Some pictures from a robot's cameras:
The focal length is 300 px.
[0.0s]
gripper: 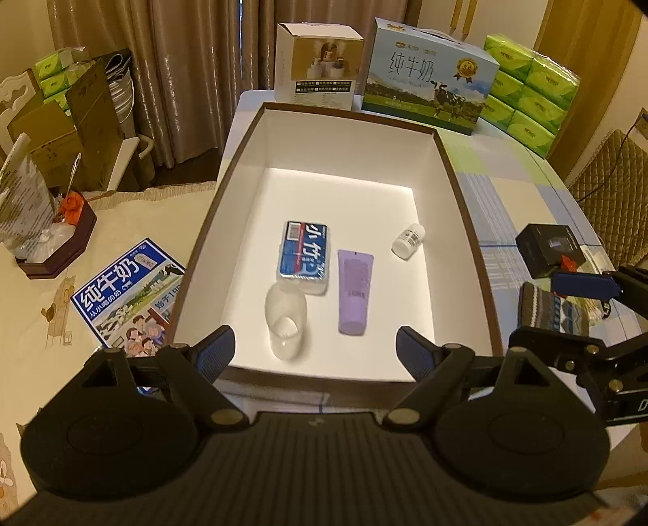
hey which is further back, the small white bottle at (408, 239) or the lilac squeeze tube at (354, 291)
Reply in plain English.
The more distant is the small white bottle.
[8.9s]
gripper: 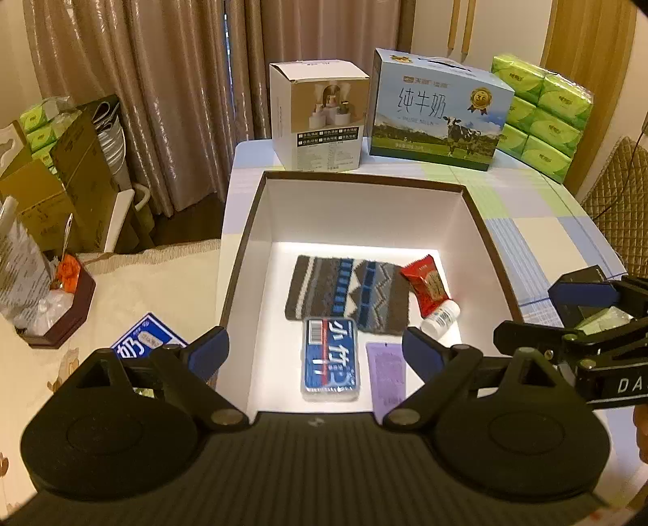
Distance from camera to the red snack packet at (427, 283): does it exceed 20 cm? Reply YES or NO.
YES
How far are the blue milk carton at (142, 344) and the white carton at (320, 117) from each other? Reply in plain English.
Approximately 50.3 cm.
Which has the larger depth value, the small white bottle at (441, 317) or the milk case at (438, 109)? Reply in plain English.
I think the milk case.
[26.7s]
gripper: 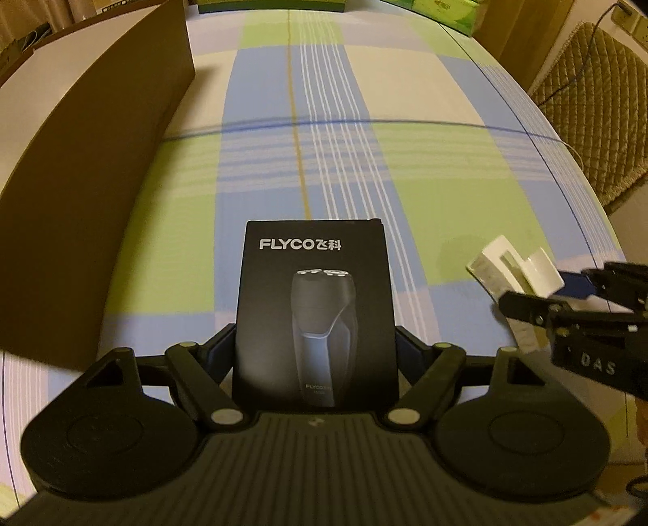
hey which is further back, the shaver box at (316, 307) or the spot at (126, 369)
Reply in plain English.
The shaver box at (316, 307) is further.
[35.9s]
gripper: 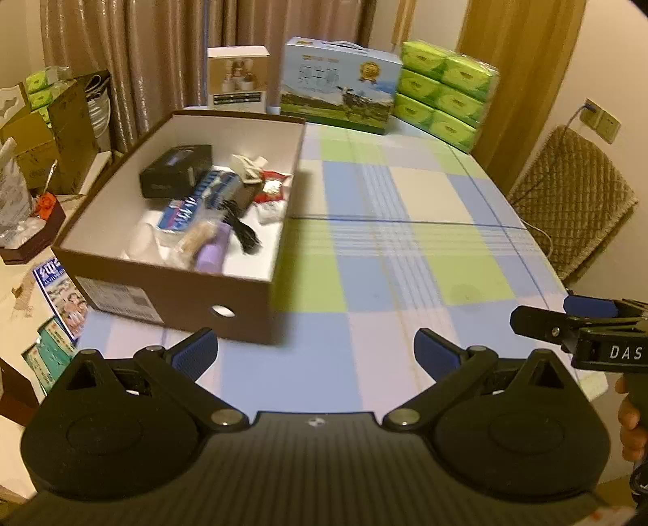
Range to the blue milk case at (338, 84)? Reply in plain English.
Looks like 62.1 cm.
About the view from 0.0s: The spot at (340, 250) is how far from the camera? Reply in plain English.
Around 37.3 cm.
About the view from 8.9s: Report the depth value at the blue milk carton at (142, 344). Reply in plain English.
Approximately 47.8 cm.
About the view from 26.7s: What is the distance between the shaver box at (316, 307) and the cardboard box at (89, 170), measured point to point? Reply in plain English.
Somewhere around 16.5 cm.
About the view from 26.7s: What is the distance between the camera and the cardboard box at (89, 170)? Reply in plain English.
Roughly 14.6 cm.
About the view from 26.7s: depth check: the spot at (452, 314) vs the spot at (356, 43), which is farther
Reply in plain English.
The spot at (356, 43) is further away.
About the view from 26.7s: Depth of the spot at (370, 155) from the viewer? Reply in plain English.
It's roughly 25.4 cm from the lens.
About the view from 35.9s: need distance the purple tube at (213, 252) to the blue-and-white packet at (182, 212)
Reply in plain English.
Around 8.9 cm.
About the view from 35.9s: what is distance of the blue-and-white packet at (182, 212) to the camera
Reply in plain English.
I'd estimate 39.6 cm.
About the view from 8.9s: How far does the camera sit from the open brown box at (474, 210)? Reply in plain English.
I'd estimate 30.8 cm.
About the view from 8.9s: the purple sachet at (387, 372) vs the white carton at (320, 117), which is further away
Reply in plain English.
The white carton, I'd say.
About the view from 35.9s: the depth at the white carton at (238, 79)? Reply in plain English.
54.7 cm.
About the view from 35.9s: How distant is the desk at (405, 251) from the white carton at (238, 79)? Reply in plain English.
roughly 48.7 cm
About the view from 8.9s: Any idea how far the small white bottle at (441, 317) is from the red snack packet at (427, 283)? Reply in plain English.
Roughly 4.5 cm in a straight line.
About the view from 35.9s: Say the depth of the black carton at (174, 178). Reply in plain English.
The black carton at (174, 178) sits about 39.3 cm away.
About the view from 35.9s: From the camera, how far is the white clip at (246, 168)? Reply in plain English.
It's 45.7 cm away.
